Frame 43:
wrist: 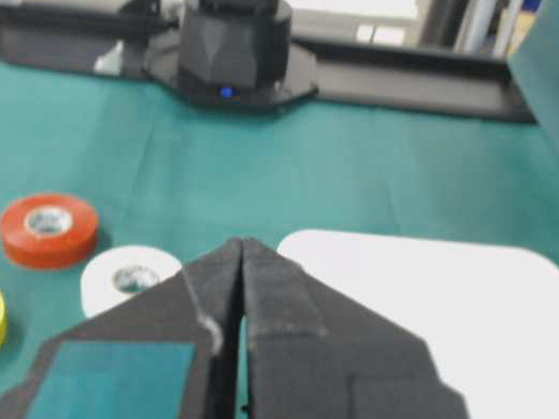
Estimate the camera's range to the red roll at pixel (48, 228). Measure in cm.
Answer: I'd estimate 54.6 cm.
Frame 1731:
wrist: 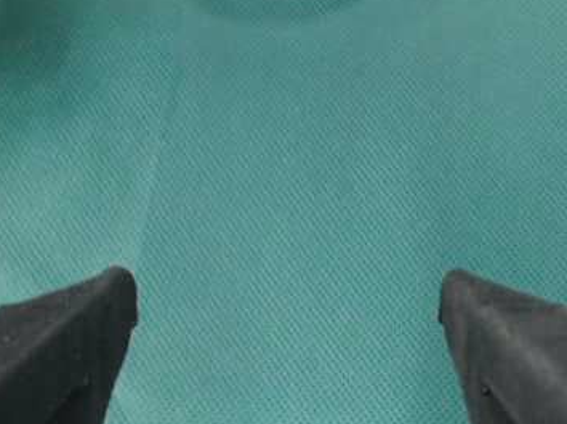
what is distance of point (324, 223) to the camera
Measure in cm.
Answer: Depth: 25.7 cm.
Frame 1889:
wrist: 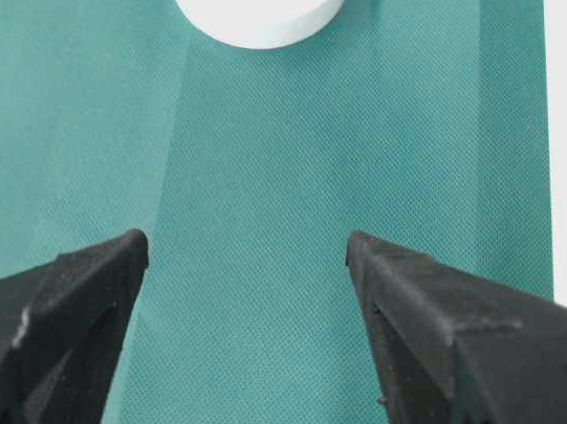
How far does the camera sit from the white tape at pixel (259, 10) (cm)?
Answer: Roughly 26.2 cm from the viewpoint.
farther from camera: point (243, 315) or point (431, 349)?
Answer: Farther: point (243, 315)
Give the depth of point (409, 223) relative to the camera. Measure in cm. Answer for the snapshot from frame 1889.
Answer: Roughly 25.5 cm.
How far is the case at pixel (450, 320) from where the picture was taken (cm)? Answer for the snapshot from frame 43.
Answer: About 52.6 cm.
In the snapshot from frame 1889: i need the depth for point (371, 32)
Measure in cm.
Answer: It's roughly 28.1 cm from the lens.
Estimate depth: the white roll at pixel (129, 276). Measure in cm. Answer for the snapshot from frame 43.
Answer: The camera is 51.1 cm from the white roll at pixel (129, 276).
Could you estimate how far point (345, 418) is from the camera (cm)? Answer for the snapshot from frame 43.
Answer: 7.8 cm or so.
